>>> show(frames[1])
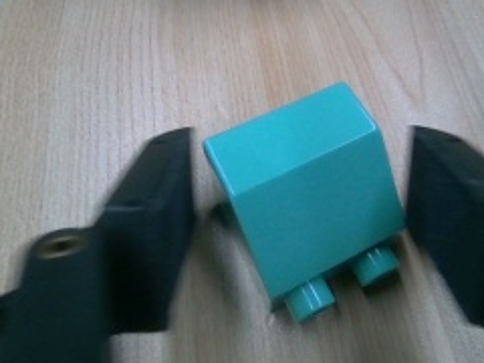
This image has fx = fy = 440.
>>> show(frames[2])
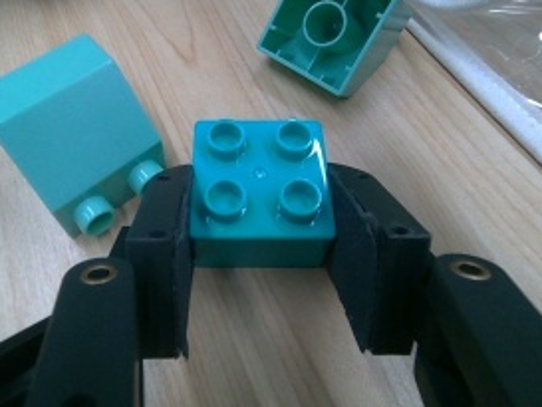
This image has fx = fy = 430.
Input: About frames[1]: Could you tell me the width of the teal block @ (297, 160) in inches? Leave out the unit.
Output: 1.2
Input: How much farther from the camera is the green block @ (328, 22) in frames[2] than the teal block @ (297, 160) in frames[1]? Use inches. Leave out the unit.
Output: 2.0
